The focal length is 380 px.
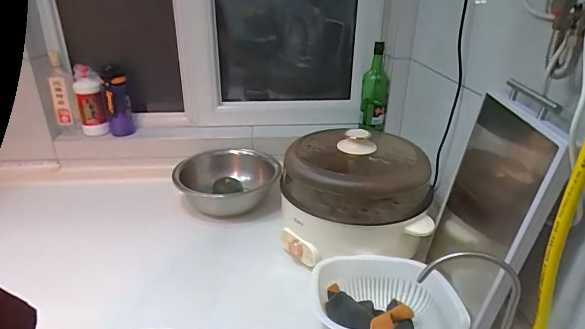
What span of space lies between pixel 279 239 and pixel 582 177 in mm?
625

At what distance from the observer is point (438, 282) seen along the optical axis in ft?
2.322

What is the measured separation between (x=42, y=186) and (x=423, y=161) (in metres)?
1.105

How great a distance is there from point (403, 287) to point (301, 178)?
1.004 feet

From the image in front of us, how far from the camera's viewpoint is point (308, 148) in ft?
2.839

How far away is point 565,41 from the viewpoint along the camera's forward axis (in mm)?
476

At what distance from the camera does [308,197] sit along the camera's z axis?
2.684ft

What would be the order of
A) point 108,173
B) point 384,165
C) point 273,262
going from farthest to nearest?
point 108,173 > point 273,262 > point 384,165

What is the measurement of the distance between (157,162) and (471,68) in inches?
35.72

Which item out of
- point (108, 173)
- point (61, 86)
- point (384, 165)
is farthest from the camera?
point (108, 173)

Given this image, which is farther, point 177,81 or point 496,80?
point 177,81

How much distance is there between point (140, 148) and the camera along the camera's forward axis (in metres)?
1.198

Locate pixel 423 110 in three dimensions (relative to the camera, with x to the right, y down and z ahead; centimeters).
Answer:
(39.8, -16.3, 116.8)

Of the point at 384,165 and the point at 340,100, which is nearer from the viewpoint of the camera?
the point at 384,165

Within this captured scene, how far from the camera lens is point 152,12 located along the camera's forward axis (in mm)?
1066

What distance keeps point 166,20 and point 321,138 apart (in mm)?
556

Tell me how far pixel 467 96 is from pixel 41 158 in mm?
1185

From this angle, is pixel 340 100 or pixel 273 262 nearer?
pixel 273 262

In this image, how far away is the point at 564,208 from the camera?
1.475ft

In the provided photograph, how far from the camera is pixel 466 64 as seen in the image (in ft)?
2.525

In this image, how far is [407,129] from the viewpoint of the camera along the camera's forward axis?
1275 mm

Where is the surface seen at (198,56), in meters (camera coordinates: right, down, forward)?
(-0.280, -0.320, 1.142)

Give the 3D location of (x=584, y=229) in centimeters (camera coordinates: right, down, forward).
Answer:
(38.5, 8.5, 50.8)
